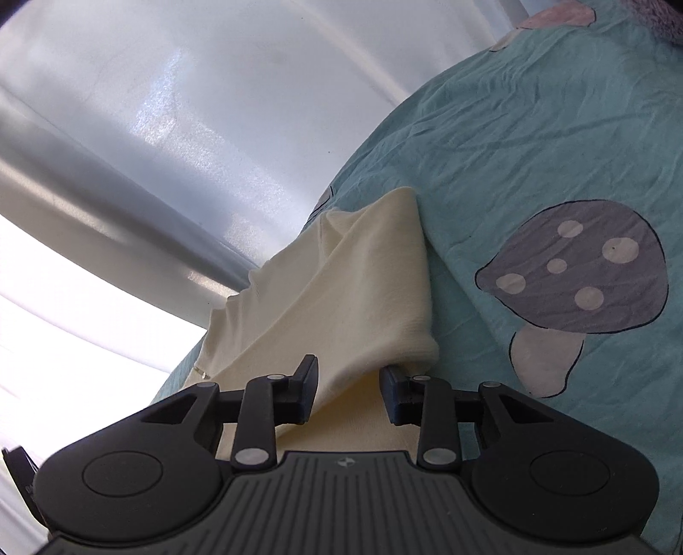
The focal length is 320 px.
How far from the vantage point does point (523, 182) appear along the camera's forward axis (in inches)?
6.21

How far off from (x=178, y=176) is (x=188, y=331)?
279 mm

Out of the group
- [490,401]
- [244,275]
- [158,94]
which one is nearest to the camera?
[490,401]

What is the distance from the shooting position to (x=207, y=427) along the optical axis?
7.1cm

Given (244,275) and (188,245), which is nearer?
(188,245)

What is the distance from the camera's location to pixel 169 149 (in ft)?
1.108

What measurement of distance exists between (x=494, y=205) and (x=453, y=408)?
0.136 metres

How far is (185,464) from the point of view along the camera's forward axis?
0.050 meters

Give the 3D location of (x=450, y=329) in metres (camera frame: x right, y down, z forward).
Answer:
(0.052, 0.021, 0.155)

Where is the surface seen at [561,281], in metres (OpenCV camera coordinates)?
(0.097, -0.003, 0.121)

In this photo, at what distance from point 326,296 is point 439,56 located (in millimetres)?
362

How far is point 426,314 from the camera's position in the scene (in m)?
0.137

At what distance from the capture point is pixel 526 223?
14.8cm

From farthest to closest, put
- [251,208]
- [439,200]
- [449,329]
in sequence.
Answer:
[251,208] > [439,200] > [449,329]

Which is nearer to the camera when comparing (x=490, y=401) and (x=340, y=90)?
(x=490, y=401)

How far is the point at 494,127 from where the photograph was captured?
0.191 metres

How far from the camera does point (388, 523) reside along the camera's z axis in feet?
0.132

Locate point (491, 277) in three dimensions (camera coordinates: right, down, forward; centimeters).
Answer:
(7.3, -0.6, 15.0)

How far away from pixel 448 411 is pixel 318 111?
390 mm

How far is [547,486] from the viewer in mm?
42

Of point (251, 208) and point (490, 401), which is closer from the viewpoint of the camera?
point (490, 401)

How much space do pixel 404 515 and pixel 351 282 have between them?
0.501 ft

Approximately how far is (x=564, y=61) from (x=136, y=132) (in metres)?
0.455
